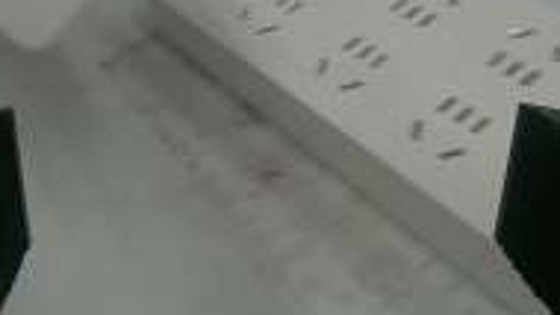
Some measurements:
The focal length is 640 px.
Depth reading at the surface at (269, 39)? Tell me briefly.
Depth: 238 mm.
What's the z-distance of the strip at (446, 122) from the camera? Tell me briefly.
Maybe 209 mm.
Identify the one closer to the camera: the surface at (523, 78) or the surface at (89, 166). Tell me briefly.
Should be the surface at (523, 78).
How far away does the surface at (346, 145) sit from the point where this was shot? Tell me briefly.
I'd estimate 216 mm.
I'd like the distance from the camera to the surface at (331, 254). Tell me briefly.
Its depth is about 219 mm.
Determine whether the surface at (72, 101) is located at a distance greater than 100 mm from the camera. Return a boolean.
true
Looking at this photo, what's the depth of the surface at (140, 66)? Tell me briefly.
The camera is 278 mm from the surface at (140, 66).
